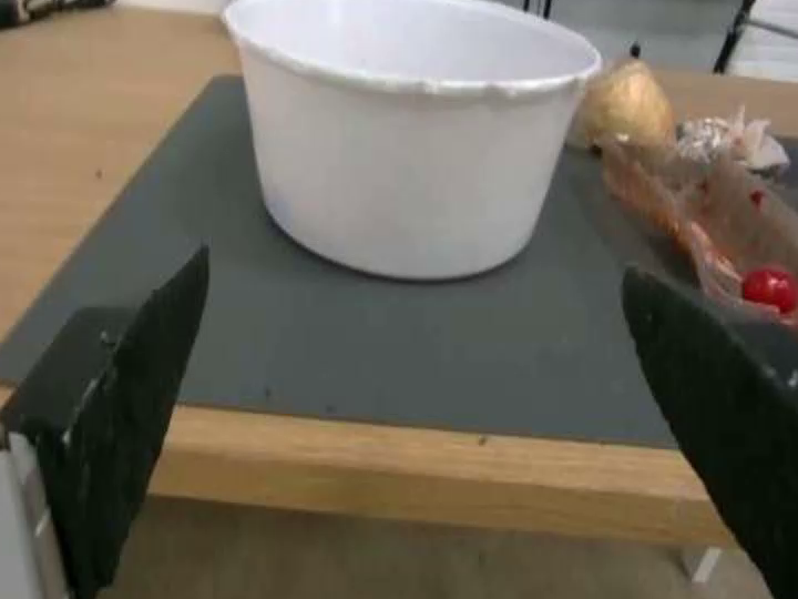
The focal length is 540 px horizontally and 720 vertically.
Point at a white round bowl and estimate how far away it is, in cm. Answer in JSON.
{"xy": [411, 110], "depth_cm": 25.0}
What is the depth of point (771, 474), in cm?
8.0
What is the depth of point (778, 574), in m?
0.080
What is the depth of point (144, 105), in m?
0.489
